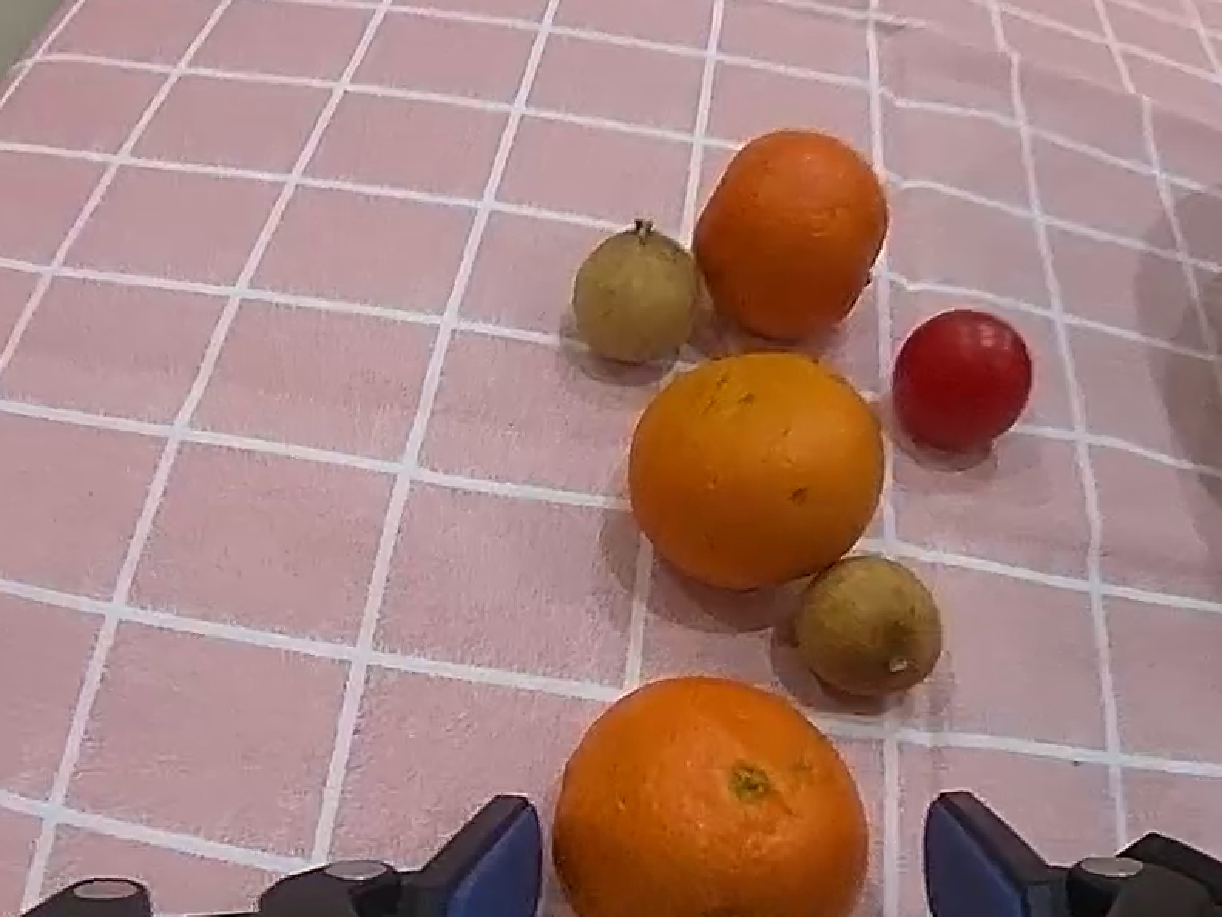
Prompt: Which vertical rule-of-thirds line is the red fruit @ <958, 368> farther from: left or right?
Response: Left.

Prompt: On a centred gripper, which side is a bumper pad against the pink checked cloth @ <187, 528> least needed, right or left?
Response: Right.

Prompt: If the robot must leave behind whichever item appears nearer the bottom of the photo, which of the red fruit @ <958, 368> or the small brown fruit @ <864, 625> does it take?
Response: The red fruit.

